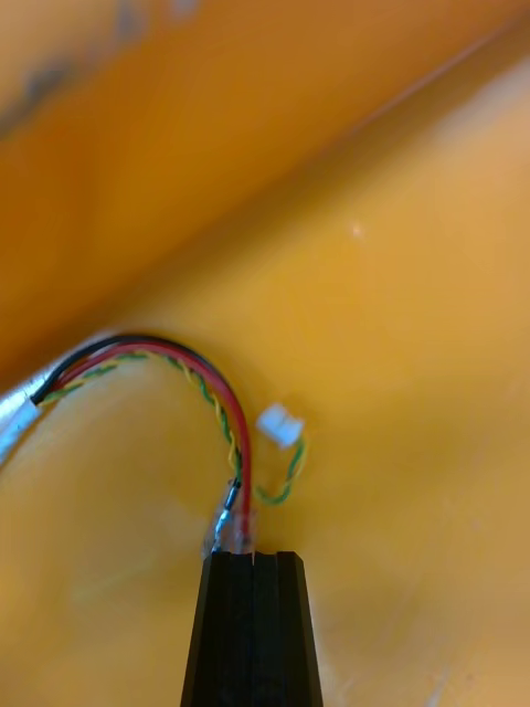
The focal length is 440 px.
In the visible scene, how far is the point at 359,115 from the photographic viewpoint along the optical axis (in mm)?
85

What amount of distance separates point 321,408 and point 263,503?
0.029 m

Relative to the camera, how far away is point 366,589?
0.110 m

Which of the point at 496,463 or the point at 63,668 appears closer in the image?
the point at 496,463

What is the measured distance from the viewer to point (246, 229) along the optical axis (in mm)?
92

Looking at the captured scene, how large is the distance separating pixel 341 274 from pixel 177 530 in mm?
76

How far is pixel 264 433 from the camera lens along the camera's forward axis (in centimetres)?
10.3

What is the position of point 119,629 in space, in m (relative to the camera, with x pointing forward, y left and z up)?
(0.123, 0.039, -0.078)

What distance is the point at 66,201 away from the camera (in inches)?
3.77

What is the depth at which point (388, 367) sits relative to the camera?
96 mm

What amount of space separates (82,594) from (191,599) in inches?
1.25

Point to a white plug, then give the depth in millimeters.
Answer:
(281, 425), 102 millimeters

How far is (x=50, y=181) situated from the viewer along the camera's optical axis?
0.095 meters

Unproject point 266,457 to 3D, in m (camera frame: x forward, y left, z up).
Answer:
(0.105, -0.003, -0.025)

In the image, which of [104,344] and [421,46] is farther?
[104,344]

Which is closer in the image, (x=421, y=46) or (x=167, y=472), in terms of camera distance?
(x=421, y=46)

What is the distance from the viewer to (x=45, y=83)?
3.56 inches

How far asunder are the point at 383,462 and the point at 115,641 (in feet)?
0.306
